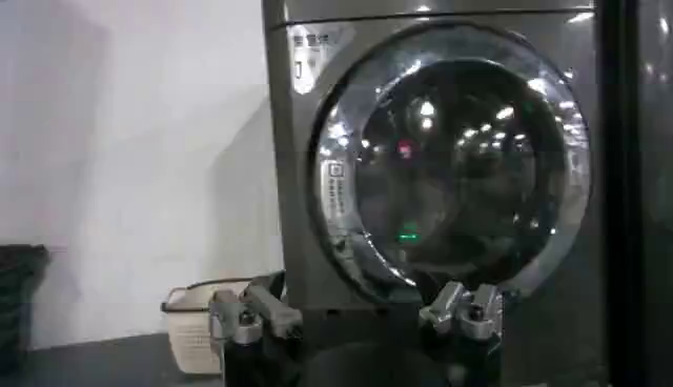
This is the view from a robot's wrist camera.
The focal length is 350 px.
1. Could you tell me how far apart the door seen at (452, 158) and the point at (594, 303) really are, in centimeters? No need to be exact.
50 centimeters
2. Which of the point at (594, 303) and the point at (512, 66) is at the front, depth-wise?
The point at (512, 66)
3. Does the point at (605, 269) appear closer to the camera than the point at (357, 251) in this picture? Answer yes or no.
No
4. Quick one: depth of the door seen at (452, 158), in centimeters? No need to be exact.
77 centimeters
5. What's the distance from my viewpoint to the point at (413, 176), in centimeters? No need to be exact.
77 centimeters
